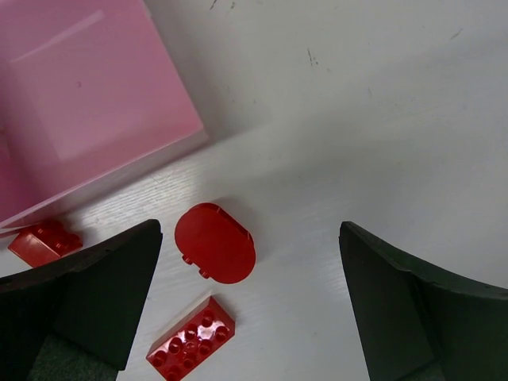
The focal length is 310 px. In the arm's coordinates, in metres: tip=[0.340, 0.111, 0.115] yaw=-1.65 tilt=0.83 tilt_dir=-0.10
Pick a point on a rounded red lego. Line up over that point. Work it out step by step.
Rounded red lego: pixel (215, 244)
Going straight down, the gripper lands at: (251, 207)
Gap right in the image ≈ -0.024 m
Gap up in the image ≈ -0.022 m
Image right, in the arm's axes = (cos(yaw), sin(yaw)) = (cos(-1.65), sin(-1.65)) = (-0.079, -0.997)
Image up, in the arm's axes = (-sin(yaw), cos(yaw)) = (0.997, -0.079)
Move = gap right × image right + gap up × image up = -0.024 × (-0.079, -0.997) + (-0.022) × (0.997, -0.079) = (-0.020, 0.026) m
Target = tip + move = (0.340, 0.111) + (-0.020, 0.026) = (0.320, 0.137) m
Distance to move = √((-0.020)² + 0.026²) = 0.033 m
Already lined up (within 0.02 m)? 0.033 ≥ 0.02, so no
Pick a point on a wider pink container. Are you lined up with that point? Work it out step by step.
Wider pink container: pixel (96, 88)
Going straight down, the gripper lands at: (251, 207)
Gap right in the image ≈ -0.118 m
Gap up in the image ≈ 0.091 m
Image right, in the arm's axes = (cos(yaw), sin(yaw)) = (cos(-1.65), sin(-1.65)) = (-0.079, -0.997)
Image up, in the arm's axes = (-sin(yaw), cos(yaw)) = (0.997, -0.079)
Move = gap right × image right + gap up × image up = -0.118 × (-0.079, -0.997) + 0.091 × (0.997, -0.079) = (0.100, 0.110) m
Target = tip + move = (0.340, 0.111) + (0.100, 0.110) = (0.440, 0.221) m
Distance to move = √(0.100² + 0.110²) = 0.149 m
Lined up (within 0.02 m)? 0.149 ≥ 0.02, so no
